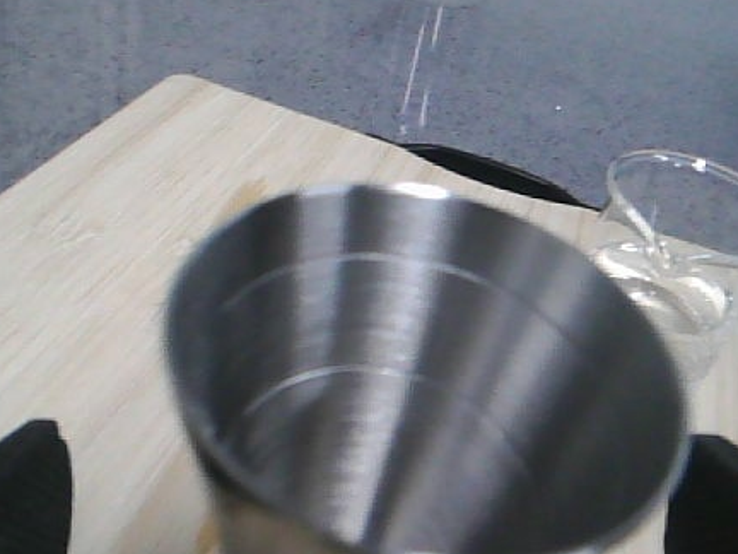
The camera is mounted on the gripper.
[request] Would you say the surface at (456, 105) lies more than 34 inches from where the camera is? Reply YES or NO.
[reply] NO.
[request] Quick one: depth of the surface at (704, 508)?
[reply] 4.1 inches.
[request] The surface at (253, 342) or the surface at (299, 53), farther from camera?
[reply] The surface at (299, 53).
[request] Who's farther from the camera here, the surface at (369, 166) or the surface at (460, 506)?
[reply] The surface at (369, 166).
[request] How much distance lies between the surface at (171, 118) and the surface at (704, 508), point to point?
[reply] 10.2 inches.
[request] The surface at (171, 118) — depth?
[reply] 12.6 inches.
